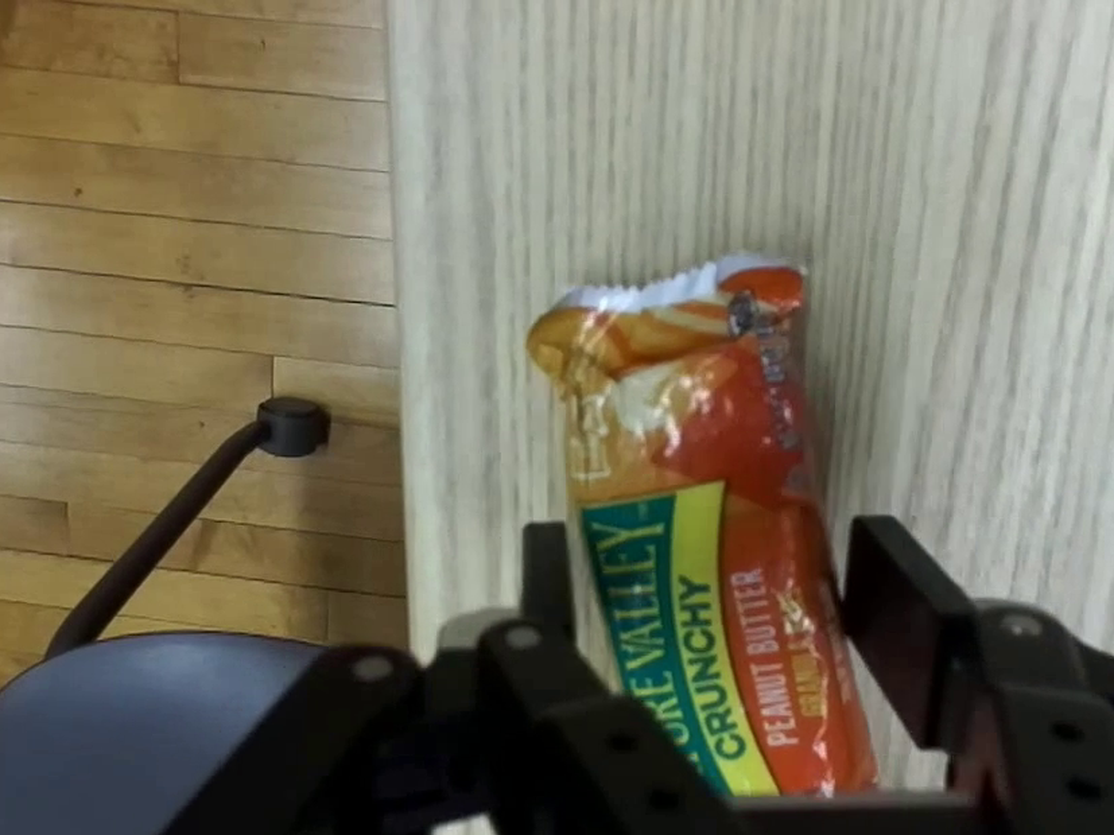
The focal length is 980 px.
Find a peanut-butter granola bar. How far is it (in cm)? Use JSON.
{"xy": [705, 500], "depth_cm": 16.2}
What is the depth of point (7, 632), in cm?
104.6
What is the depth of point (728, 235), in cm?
17.1
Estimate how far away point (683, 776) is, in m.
0.089
